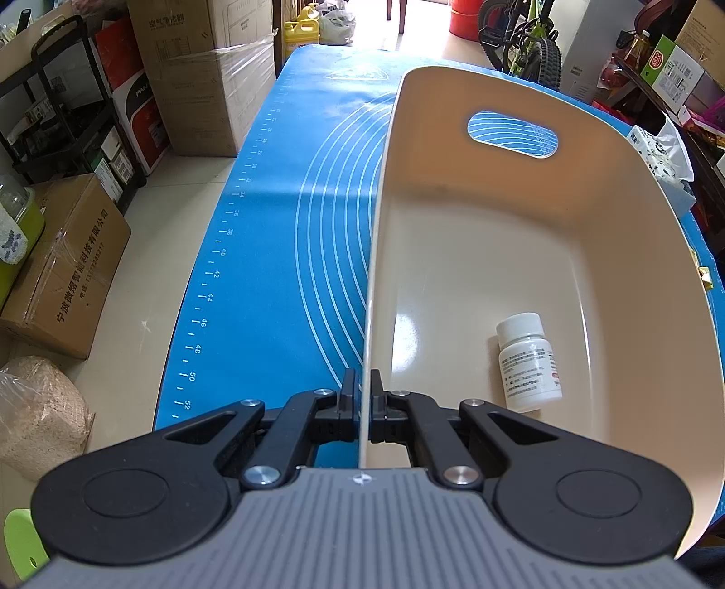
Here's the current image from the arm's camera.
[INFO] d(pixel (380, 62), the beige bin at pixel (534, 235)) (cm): 33.9
